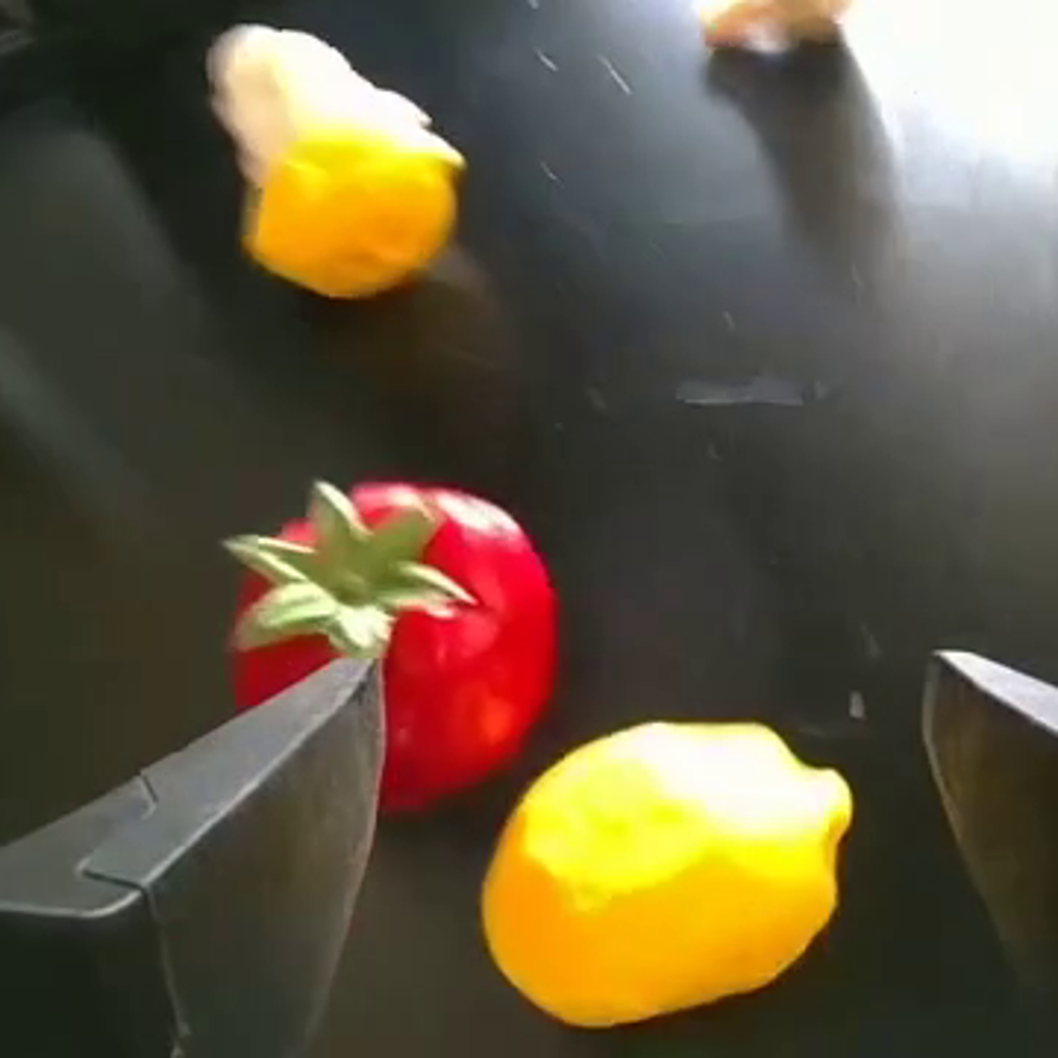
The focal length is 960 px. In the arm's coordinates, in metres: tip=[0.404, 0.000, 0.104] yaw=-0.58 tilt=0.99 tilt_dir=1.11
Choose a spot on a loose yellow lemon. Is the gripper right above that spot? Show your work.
Loose yellow lemon: pixel (671, 853)
Going straight down, the gripper lands at: (714, 860)
Offset right in the image ≈ -0.006 m
Offset up in the image ≈ 0.001 m
Image right, in the arm's axes = (cos(yaw), sin(yaw)) = (cos(-0.58), sin(-0.58)) = (0.836, -0.548)
Image up, in the arm's axes = (-sin(yaw), cos(yaw)) = (0.548, 0.836)
Move = offset right × image right + offset up × image up = -0.006 × (0.836, -0.548) + 0.001 × (0.548, 0.836) = (-0.004, 0.004) m
Goal = tip + move = (0.404, 0.000) + (-0.004, 0.004) = (0.400, 0.004) m
Length of the move = √((-0.004)² + 0.004²) = 0.006 m
Lined up (within 0.02 m)? 0.006 < 0.02, so yes
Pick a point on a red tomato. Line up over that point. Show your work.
Red tomato: pixel (418, 636)
Going straight down, the gripper lands at: (714, 860)
Offset right in the image ≈ -0.051 m
Offset up in the image ≈ 0.040 m
Image right, in the arm's axes = (cos(yaw), sin(yaw)) = (cos(-0.58), sin(-0.58)) = (0.836, -0.548)
Image up, in the arm's axes = (-sin(yaw), cos(yaw)) = (0.548, 0.836)
Move = offset right × image right + offset up × image up = -0.051 × (0.836, -0.548) + 0.040 × (0.548, 0.836) = (-0.021, 0.061) m
Goal = tip + move = (0.404, 0.000) + (-0.021, 0.061) = (0.383, 0.061) m
Length of the move = √((-0.021)² + 0.061²) = 0.065 m
Lined up before moving (within 0.02 m)? 0.065 ≥ 0.02, so no
